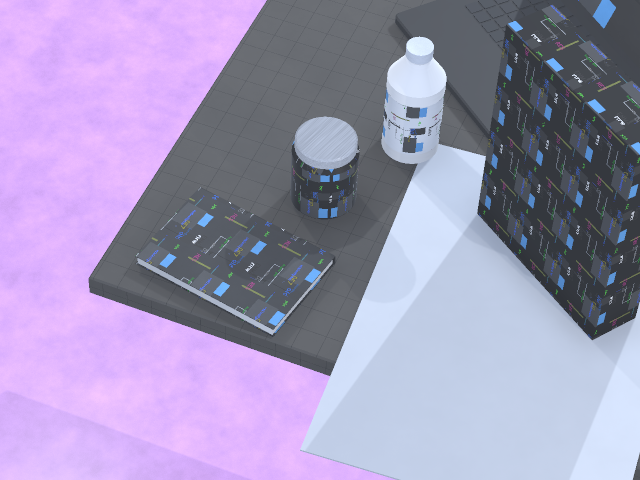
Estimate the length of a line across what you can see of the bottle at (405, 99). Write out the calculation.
Real size ~ 6.4 cm
Opposite edges: (385, 97), (443, 103)
Size in the image = sqrt((443 - 385)**2 + (103 - 97)**2) = 58 px
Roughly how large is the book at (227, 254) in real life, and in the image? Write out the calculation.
Real size ~ 17.9 cm
Opposite edges: (166, 222), (305, 297)
Size in the image = sqrt((305 - 166)**2 + (297 - 222)**2) = 158 px
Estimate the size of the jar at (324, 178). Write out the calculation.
Real size ~ 11.2 cm
Opposite edges: (323, 218), (326, 117)
Size in the image = sqrt((326 - 323)**2 + (218 - 117)**2) = 101 px
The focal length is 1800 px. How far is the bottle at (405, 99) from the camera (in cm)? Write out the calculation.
Distance from the camera = focal length * real size / size in the image = 1800 * 6.4 / 58 = 198.6 cm
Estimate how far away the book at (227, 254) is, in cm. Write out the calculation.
Distance from the camera = focal length * real size / size in the image = 1800 * 17.9 / 158 = 203.9 cm
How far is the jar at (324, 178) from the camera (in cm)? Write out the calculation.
Distance from the camera = focal length * real size / size in the image = 1800 * 11.2 / 101 = 199.6 cm
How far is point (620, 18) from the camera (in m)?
2.151
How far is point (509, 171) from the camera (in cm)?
189.7
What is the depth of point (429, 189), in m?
2.021
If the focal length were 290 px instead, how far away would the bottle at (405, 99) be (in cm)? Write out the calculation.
Distance from the camera = focal length * real size / size in the image = 290 * 6.4 / 58 = 32.0 cm
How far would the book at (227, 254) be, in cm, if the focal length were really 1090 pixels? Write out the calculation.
Distance from the camera = focal length * real size / size in the image = 1090 * 17.9 / 158 = 123.5 cm
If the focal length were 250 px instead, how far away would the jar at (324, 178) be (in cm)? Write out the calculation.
Distance from the camera = focal length * real size / size in the image = 250 * 11.2 / 101 = 27.7 cm
